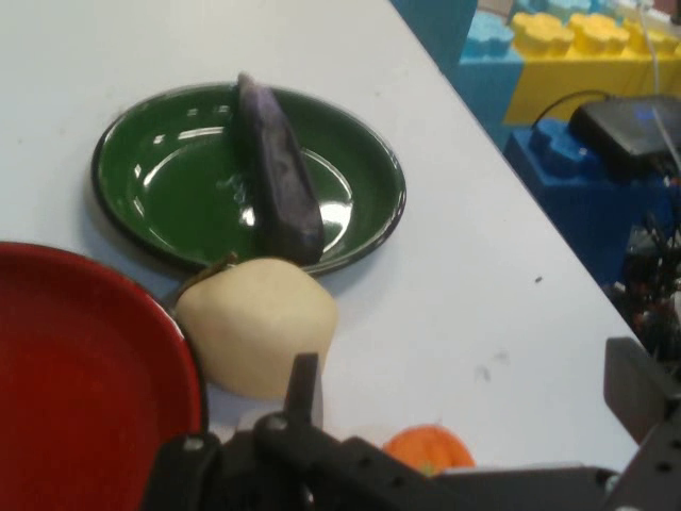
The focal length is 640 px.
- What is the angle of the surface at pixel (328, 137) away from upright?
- 49°
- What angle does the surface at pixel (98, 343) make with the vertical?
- 65°
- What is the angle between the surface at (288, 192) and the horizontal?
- 5°
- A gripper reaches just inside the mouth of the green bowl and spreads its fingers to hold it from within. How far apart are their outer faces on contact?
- 21.3 centimetres
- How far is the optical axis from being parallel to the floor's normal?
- 47°
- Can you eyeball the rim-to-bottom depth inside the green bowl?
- 3.1 centimetres
